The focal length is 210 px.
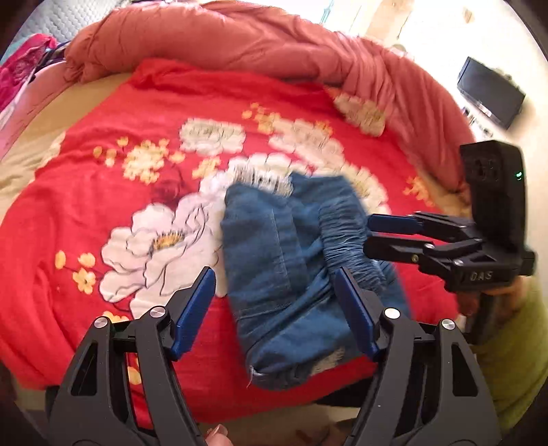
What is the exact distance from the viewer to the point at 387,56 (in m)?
0.491

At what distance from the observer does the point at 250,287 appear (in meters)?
0.154

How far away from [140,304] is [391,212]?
37.9cm

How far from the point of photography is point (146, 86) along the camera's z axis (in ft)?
1.212

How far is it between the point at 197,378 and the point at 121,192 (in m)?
0.208

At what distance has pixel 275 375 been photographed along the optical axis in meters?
0.114

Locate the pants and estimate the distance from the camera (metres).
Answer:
[291,271], 0.155 metres

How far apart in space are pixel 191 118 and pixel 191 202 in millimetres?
204

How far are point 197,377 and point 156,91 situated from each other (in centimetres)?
53.6

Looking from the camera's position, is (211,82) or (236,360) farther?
(211,82)

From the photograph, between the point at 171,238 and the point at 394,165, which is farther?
the point at 394,165

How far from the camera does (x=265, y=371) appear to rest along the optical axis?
0.371 feet

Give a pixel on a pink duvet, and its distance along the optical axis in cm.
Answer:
[257, 45], 44.1 cm

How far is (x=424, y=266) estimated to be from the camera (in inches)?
4.39

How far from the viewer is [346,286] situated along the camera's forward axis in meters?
0.092

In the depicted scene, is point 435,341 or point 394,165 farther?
point 394,165

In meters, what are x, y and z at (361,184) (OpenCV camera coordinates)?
(0.161, -0.063, 0.357)

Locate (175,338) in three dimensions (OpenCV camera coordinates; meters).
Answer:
(-0.035, 0.042, 0.060)

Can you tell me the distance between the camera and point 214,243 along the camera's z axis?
0.196 metres
